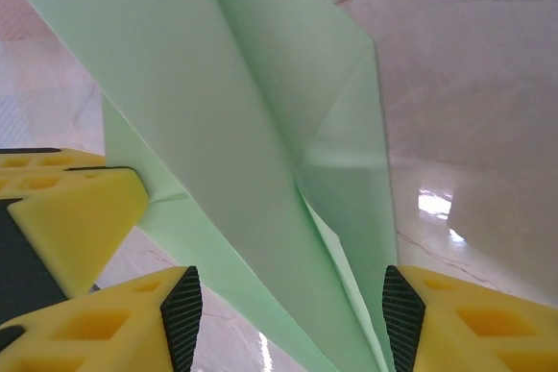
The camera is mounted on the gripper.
Question: How far forward of the tool tip is the creased plane located at (224, 102), along the tool axis? Answer in a sentence.
Answer: In the pointing direction, the distance still to close between the jaws and the creased plane located at (224, 102) is 0.048 m.

Question: Shift needed to aim at the creased plane located at (224, 102), excluding any forward motion? Answer in a sentence.
Answer: Aligning the claw with the creased plane located at (224, 102) in the gripper's frame takes 0.022 m left and 0.030 m up.

